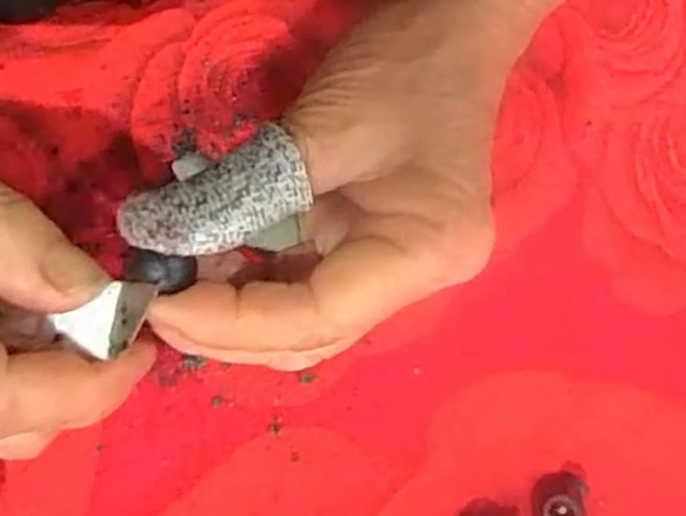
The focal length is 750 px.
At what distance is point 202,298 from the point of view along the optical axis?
0.179 metres

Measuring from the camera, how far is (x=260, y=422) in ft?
0.826

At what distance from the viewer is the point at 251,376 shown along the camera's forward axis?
255 mm

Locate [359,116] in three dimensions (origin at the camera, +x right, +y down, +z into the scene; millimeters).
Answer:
(4, -36, 185)

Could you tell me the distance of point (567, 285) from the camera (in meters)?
0.258

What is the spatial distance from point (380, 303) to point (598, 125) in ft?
0.437

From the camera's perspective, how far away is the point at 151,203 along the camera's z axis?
17.7 centimetres

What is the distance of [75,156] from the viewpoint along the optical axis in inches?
10.22

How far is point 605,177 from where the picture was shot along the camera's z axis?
265mm

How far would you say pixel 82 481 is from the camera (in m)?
0.243

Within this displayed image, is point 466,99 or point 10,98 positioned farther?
point 10,98

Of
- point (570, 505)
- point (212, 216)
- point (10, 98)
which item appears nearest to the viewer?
point (212, 216)

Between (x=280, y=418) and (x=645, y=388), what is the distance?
12.1 cm

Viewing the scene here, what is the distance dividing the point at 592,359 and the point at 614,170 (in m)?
0.068

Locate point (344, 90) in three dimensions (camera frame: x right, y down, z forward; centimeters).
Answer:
(0.0, -4.3, 18.8)

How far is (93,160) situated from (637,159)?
0.634 feet

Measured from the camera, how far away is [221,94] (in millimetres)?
267

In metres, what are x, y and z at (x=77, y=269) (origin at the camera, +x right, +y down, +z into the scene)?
(-0.062, 0.002, 0.178)

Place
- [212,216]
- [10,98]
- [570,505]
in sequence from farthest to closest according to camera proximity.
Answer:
[10,98] → [570,505] → [212,216]

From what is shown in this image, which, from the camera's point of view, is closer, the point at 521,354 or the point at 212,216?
the point at 212,216

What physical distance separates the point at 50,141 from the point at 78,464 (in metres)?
0.108

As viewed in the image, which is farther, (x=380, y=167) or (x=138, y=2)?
(x=138, y=2)

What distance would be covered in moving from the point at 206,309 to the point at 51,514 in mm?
109
